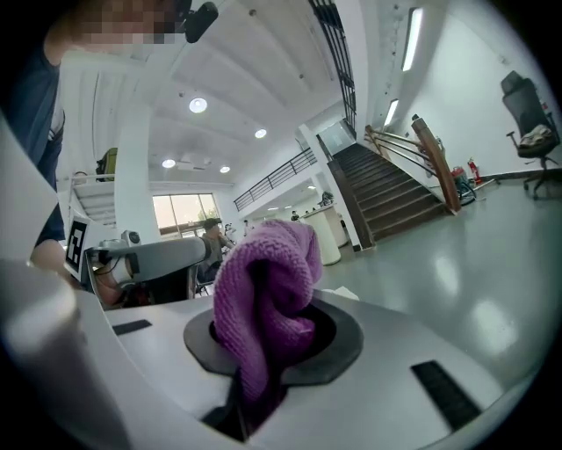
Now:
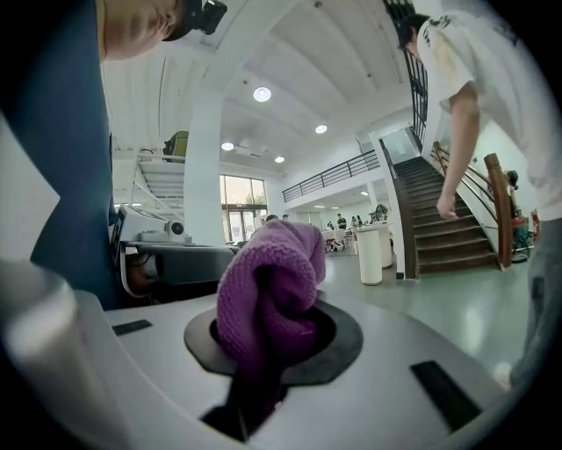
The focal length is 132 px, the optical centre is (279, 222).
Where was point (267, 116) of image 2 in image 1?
[206, 127]
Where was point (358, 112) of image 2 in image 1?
[294, 113]
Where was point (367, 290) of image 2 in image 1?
[329, 269]
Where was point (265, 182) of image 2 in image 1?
[214, 195]
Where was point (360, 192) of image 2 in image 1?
[307, 186]
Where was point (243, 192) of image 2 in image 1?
[194, 210]
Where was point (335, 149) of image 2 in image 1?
[278, 151]
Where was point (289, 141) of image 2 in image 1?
[231, 150]
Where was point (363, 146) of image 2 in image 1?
[303, 144]
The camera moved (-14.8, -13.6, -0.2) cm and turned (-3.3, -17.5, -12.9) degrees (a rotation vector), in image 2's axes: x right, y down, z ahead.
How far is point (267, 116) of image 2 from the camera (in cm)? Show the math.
Match in image 1: (206, 127)
Lens distortion: too large to triangulate
Depth by eye ≈ 452.0 cm
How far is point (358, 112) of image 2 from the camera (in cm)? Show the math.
Match in image 1: (294, 113)
Lens distortion: too large to triangulate
Depth by eye ≈ 415.2 cm
